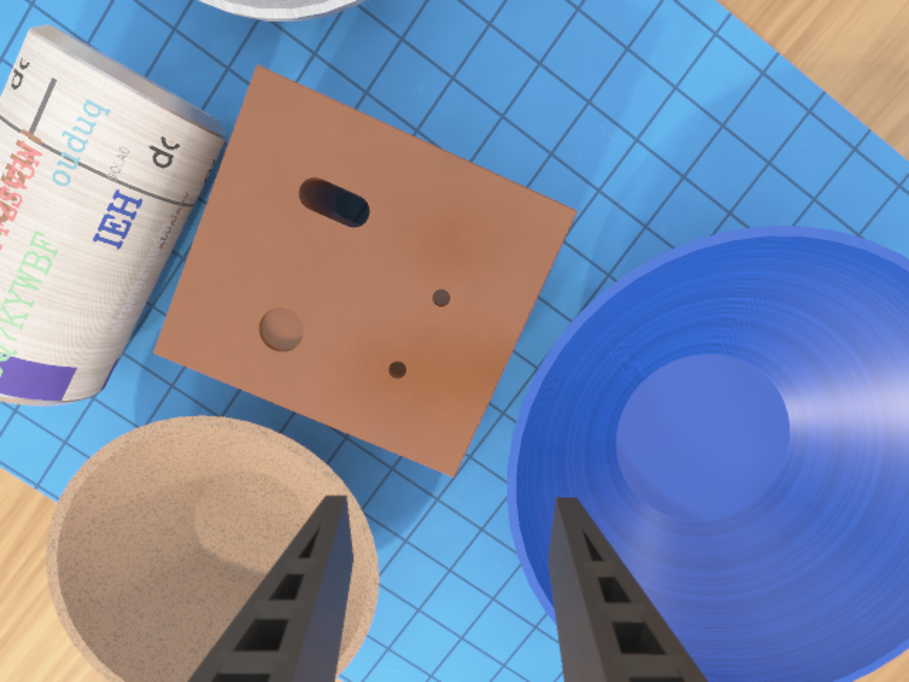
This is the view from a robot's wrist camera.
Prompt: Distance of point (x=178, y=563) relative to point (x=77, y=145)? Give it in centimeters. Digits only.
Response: 18.1

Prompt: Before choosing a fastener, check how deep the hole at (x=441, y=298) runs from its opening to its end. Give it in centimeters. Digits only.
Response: 0.5

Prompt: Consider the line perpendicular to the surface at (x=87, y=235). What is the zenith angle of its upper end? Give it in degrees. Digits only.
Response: 38

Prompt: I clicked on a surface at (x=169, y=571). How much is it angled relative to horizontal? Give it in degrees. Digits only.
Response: 47

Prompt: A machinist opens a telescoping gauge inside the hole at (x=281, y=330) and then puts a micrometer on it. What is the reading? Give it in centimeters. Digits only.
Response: 1.5

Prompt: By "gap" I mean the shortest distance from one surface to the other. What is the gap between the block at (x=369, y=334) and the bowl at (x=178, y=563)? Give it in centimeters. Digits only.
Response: 1.5

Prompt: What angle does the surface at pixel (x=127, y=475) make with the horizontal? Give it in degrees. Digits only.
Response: 53

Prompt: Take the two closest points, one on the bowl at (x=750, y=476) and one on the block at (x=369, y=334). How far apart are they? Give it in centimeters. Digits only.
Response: 1.2

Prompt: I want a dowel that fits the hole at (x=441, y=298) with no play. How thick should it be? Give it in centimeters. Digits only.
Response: 0.6

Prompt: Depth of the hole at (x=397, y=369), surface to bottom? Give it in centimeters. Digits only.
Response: 0.6

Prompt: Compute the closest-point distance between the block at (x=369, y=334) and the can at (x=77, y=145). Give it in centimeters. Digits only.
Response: 1.4

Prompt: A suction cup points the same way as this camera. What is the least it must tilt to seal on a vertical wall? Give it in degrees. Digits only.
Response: 80

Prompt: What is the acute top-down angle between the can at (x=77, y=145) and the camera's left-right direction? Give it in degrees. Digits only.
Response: 60

